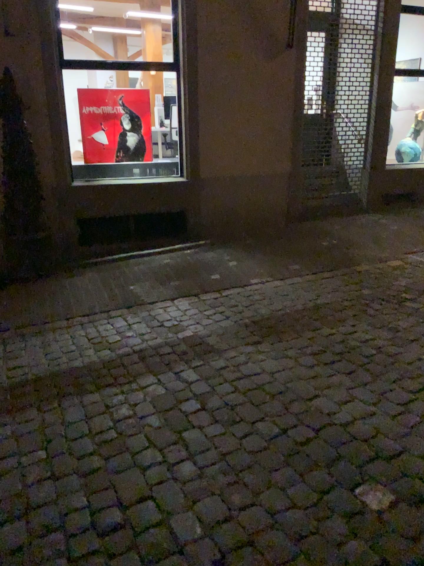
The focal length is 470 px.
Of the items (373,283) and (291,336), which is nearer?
(291,336)

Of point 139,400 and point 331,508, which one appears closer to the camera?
point 331,508

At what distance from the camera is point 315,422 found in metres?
2.39

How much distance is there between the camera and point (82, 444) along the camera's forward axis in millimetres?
2379

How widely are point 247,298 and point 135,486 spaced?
2.54m

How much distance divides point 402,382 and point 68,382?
207 cm

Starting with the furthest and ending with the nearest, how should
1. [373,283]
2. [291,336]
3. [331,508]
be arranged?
[373,283] > [291,336] > [331,508]

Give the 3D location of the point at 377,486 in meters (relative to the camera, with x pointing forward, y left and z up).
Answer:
(1.92, -0.68, -0.86)

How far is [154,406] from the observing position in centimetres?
268

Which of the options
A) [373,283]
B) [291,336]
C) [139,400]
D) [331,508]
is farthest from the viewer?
[373,283]

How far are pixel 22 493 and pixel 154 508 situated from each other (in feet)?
2.07

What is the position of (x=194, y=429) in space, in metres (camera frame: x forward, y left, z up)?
(2.43, 0.09, -0.79)

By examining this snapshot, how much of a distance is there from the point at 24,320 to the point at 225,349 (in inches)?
79.4

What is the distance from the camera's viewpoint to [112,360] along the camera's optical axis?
3.35 metres

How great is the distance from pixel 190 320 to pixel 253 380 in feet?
3.95

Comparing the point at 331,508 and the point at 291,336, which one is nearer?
the point at 331,508

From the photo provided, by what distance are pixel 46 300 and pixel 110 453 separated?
274 cm

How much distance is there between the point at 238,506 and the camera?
73.7 inches

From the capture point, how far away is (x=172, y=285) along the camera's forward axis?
490 cm

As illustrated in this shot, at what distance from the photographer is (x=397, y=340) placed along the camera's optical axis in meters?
3.24

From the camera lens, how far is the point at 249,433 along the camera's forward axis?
2.36 metres

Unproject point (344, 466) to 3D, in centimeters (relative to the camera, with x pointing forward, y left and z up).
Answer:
(205, -58, -83)

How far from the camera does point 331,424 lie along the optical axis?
7.75 feet
